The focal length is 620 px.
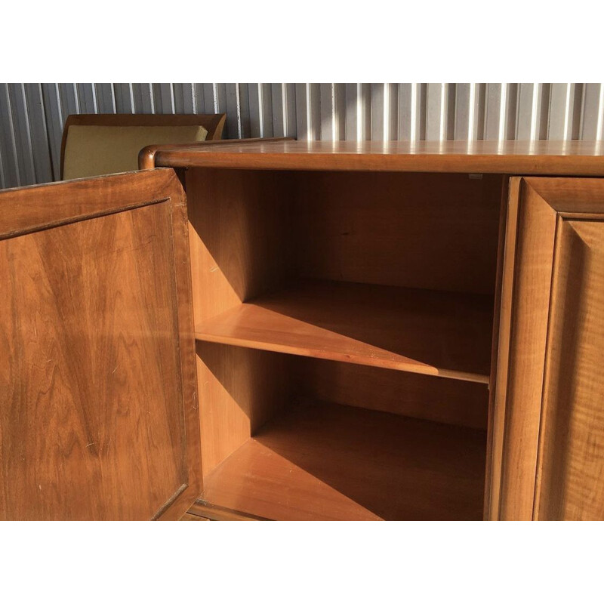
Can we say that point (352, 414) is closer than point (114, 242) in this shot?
No

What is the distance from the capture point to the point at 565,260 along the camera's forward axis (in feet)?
2.39

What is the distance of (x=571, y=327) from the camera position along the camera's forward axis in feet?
2.43

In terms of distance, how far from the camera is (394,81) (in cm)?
127

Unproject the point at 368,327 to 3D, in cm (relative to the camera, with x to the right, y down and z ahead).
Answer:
(12, 4, 109)

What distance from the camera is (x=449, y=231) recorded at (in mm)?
1259

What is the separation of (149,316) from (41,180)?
116cm

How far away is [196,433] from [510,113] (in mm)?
845

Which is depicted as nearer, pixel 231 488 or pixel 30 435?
pixel 30 435

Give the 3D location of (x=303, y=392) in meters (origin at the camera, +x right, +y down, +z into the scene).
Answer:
(0.00, 0.22, 1.51)

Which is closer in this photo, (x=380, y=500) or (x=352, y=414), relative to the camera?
(x=380, y=500)

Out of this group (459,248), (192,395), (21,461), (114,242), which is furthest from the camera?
(459,248)

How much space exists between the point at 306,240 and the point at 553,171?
0.74 m

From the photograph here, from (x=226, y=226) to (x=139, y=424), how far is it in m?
0.40

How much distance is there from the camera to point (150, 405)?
36.0 inches

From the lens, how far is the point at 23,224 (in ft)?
2.14

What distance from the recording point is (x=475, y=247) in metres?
1.24

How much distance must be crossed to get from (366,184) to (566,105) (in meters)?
0.41

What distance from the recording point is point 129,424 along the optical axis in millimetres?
872

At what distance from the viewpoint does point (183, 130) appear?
1.42 metres

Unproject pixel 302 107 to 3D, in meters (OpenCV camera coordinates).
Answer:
(0.00, -0.43, 1.38)

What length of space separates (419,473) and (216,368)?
0.44 meters

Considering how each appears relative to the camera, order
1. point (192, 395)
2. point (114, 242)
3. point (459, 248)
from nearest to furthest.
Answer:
point (114, 242) → point (192, 395) → point (459, 248)
